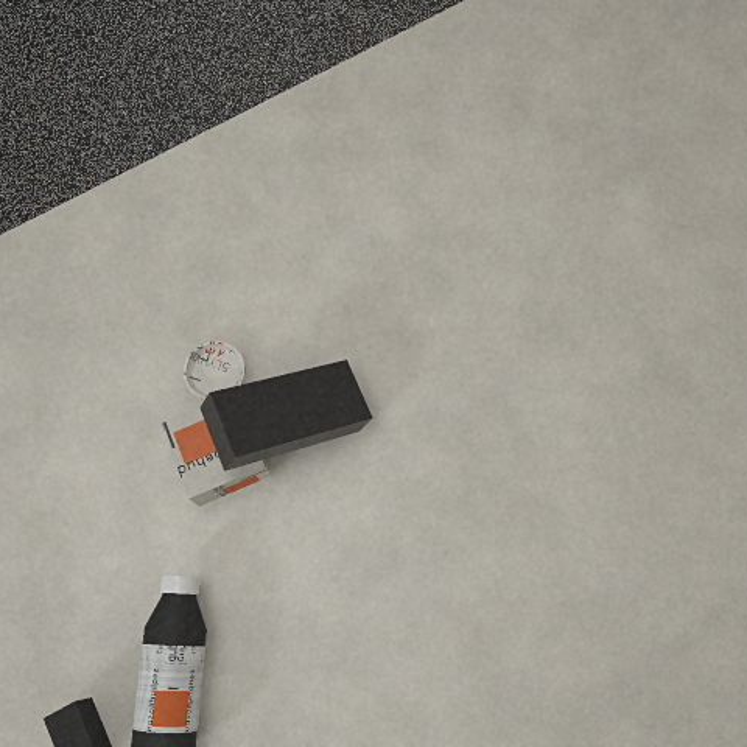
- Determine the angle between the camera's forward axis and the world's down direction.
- approximately 17 degrees
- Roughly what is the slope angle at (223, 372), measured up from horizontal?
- approximately 0 degrees
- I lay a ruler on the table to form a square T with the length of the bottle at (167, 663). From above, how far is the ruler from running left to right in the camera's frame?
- approximately 5 degrees
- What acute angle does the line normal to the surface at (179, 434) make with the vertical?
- approximately 0 degrees
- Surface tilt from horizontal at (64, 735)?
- approximately 0 degrees
